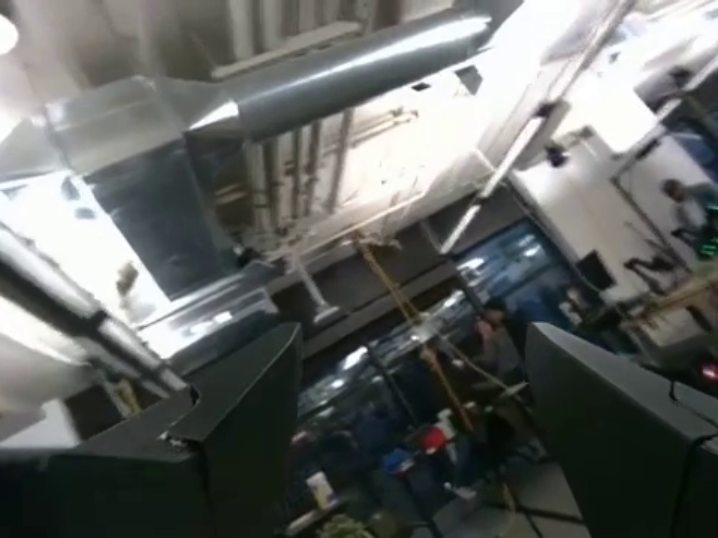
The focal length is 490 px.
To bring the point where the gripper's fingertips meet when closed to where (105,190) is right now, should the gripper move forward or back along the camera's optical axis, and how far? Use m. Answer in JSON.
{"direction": "forward", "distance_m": 1.913}

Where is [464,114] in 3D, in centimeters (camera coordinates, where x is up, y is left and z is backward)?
(125.6, -85.9, -392.1)

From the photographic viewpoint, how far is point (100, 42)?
198.6cm

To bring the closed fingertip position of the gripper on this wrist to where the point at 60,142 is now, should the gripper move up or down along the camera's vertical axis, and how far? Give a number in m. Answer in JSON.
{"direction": "up", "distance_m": 0.504}

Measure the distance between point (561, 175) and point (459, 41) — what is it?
321.3 cm

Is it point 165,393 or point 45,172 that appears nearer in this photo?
point 45,172

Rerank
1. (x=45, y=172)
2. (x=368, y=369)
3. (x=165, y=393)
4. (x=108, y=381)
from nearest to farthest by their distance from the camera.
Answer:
(x=45, y=172) < (x=165, y=393) < (x=108, y=381) < (x=368, y=369)

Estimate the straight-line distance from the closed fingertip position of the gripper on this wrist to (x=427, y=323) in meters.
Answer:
5.032

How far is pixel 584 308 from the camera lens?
14.934ft

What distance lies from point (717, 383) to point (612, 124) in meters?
3.073

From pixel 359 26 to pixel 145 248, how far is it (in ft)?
5.090

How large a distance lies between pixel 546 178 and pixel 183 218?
395.4 centimetres

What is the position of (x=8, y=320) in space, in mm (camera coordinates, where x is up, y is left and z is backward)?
(-326, 2210, -3136)

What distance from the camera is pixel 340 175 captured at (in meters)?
3.783

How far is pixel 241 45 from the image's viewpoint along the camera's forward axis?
7.438 feet

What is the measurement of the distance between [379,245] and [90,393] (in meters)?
3.103

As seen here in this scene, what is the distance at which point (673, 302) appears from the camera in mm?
3260

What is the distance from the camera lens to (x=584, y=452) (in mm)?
82

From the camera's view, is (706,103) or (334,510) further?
(706,103)

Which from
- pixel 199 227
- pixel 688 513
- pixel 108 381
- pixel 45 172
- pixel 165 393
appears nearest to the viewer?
pixel 688 513

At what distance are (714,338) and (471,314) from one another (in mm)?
2276

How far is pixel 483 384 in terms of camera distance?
4725mm

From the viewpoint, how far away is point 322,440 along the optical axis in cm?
470.4

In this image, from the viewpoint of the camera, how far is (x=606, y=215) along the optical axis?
16.034 feet

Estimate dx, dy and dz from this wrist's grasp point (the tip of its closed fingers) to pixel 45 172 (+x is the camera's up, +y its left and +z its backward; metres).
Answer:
(0.380, 1.187, -1.749)

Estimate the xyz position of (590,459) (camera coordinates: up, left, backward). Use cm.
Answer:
(-3.2, -3.9, -8.1)

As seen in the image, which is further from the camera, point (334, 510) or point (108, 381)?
point (108, 381)
